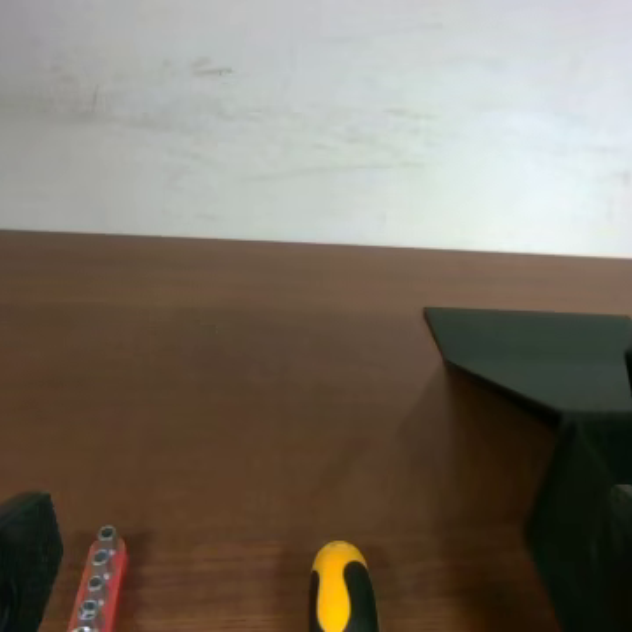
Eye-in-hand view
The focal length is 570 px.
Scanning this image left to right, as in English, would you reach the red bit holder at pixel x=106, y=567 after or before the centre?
Before.
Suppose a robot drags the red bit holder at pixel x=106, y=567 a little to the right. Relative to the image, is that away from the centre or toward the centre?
Toward the centre.
